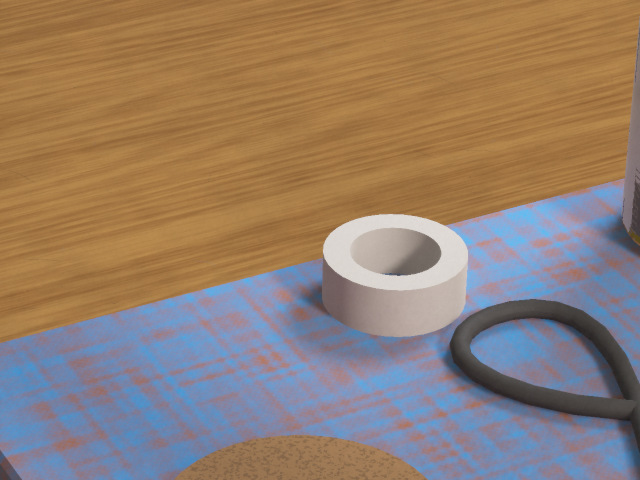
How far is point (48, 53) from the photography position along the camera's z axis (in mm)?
2436

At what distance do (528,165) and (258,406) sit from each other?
1.399 meters

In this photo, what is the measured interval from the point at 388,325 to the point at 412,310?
0.010 m

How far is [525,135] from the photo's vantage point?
2.326 meters

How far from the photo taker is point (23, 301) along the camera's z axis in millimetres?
2087

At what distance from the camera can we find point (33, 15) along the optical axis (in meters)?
2.499

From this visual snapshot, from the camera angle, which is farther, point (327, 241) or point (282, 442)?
point (327, 241)

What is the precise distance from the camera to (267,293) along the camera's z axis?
96.1cm

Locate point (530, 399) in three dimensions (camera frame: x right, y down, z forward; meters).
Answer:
(0.070, 0.053, 0.902)

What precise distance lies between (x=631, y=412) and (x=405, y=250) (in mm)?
116

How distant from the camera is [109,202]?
2216 mm

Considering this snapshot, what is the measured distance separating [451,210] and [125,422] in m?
1.338

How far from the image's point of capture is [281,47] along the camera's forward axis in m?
2.456

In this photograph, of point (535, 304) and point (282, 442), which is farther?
point (535, 304)

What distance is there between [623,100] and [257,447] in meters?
1.547

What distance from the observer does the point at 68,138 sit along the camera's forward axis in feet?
7.562

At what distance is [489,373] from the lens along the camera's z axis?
2.984 ft

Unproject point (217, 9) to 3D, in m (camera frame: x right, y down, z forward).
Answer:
(-0.095, -0.213, 2.518)

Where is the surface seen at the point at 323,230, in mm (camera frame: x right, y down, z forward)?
(3, -8, 2186)

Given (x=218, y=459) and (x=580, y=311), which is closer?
(x=218, y=459)
